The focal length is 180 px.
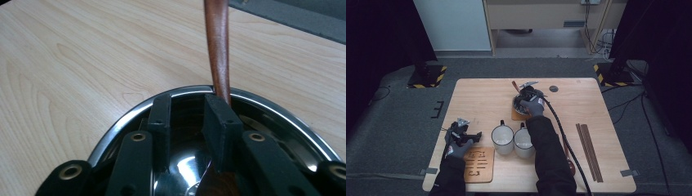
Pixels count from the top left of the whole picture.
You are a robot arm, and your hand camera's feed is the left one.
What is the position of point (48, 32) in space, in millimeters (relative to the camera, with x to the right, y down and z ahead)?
(-167, -89, 238)

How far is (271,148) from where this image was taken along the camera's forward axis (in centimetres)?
6.2

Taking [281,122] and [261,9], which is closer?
[281,122]

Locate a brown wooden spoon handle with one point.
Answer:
[218,45]

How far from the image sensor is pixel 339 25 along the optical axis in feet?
3.475

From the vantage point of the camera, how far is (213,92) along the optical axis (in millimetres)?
96

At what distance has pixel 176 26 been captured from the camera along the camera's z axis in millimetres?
227

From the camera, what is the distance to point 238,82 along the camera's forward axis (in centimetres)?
17.6

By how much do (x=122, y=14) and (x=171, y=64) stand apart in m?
0.120

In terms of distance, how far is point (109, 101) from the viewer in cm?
17.3

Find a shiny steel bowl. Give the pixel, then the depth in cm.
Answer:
(123, 118), 8.9 cm

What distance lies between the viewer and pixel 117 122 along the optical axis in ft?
0.289

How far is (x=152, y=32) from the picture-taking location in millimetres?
224

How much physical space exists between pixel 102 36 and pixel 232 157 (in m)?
0.216

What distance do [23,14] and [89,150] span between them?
255mm

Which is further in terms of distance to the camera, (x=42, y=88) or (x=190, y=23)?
(x=190, y=23)

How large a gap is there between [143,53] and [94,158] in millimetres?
148

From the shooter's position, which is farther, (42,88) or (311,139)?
(42,88)

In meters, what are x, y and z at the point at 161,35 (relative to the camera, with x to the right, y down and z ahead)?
(-0.013, -0.077, 0.219)
